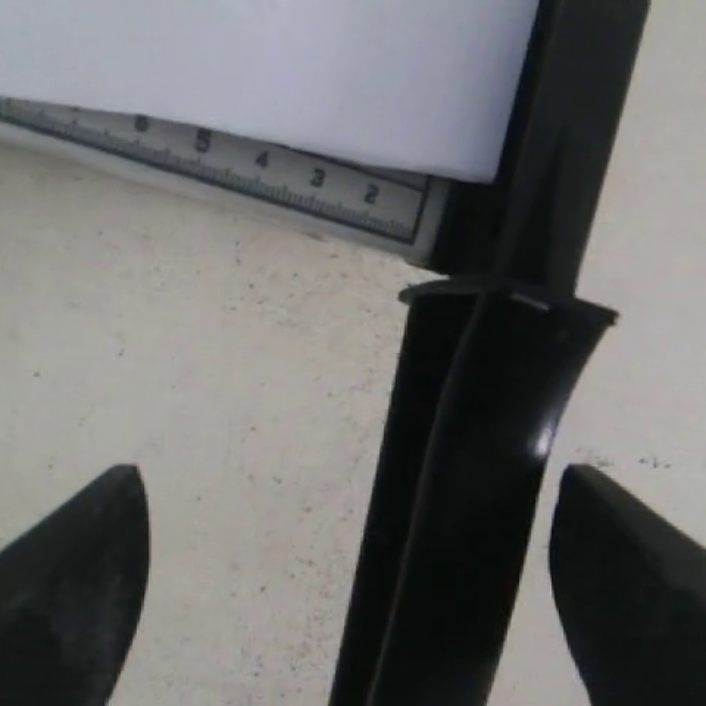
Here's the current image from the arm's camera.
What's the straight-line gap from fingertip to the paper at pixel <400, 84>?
7.2 centimetres
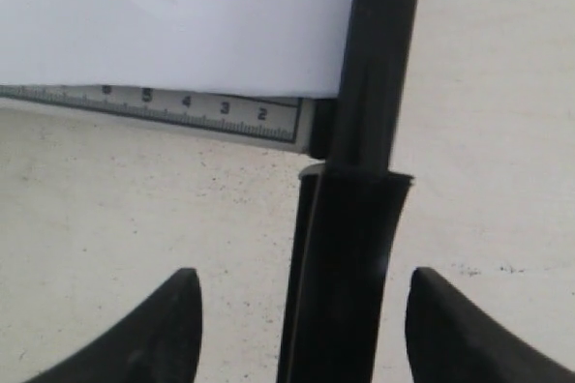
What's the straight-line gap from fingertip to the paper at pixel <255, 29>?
7.0 centimetres
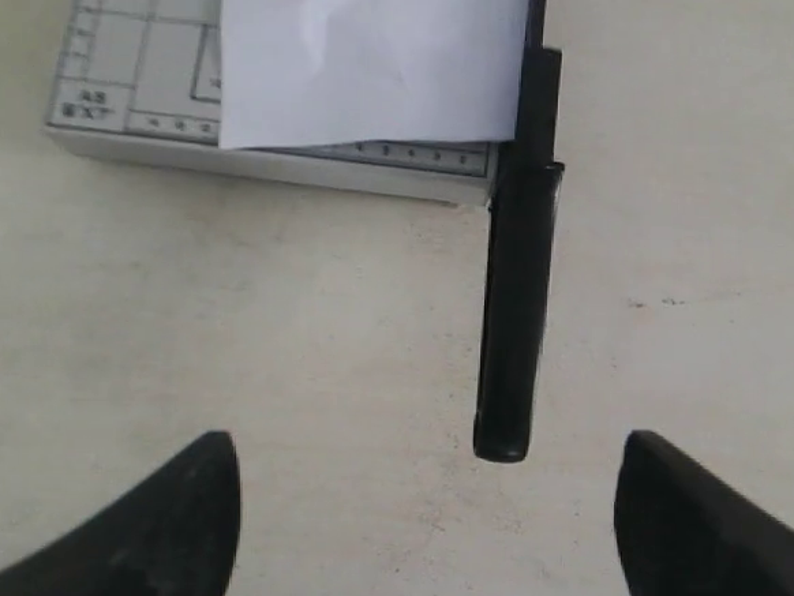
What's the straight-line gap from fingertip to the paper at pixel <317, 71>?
19.4 centimetres
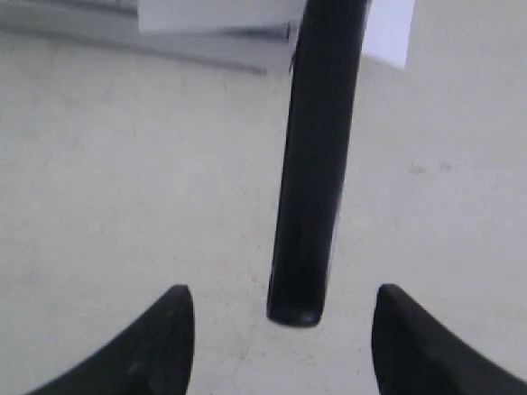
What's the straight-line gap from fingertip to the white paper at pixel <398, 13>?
13.1 centimetres
